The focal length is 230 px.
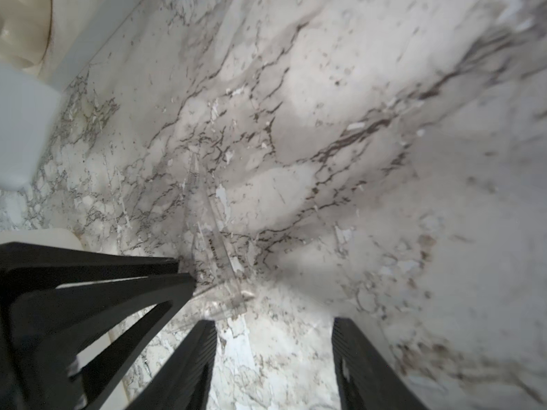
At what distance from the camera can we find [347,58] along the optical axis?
0.088m

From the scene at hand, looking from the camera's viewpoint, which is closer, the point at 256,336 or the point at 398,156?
the point at 398,156

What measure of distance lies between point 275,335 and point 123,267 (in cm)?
8.3

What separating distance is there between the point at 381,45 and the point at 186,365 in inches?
4.55

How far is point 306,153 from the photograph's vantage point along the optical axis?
3.93 inches

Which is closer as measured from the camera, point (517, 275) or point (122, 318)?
point (517, 275)

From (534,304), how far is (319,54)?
0.338 ft

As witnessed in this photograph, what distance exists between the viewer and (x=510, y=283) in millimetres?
71

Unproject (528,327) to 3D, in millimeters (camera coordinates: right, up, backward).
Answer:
(74, -33, -70)

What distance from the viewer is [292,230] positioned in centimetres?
10.7

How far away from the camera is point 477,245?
2.91 inches

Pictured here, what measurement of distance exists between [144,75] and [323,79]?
12.7 centimetres

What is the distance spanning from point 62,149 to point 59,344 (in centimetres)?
24.2

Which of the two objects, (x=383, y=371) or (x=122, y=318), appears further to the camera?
(x=122, y=318)

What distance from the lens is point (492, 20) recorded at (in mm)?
67

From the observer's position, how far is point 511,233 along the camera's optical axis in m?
0.070

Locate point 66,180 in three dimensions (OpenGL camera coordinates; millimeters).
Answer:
(-217, 24, -237)

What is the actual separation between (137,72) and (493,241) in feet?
0.670

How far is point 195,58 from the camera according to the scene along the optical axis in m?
0.127

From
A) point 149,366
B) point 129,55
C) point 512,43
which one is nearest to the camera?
point 512,43

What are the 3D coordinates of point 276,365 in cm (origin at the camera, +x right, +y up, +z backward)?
(0.1, -7.6, -11.8)

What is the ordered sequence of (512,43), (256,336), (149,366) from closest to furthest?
(512,43) → (256,336) → (149,366)

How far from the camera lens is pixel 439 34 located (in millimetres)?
74
